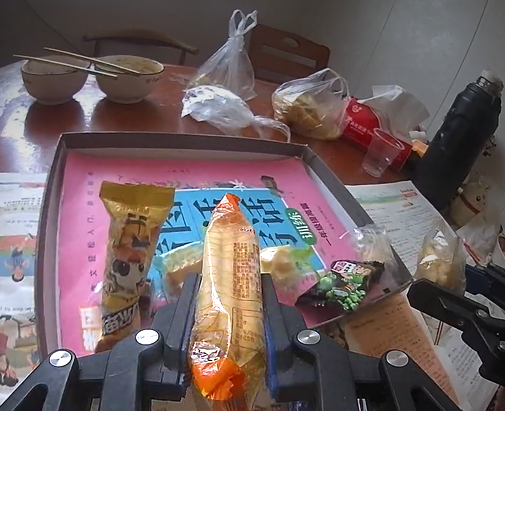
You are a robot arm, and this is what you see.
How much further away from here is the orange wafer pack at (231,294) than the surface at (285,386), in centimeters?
~3cm

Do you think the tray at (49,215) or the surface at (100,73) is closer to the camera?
the tray at (49,215)

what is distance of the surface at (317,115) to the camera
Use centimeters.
~50cm

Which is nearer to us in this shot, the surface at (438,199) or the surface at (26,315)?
the surface at (26,315)

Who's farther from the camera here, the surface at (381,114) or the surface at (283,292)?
the surface at (381,114)

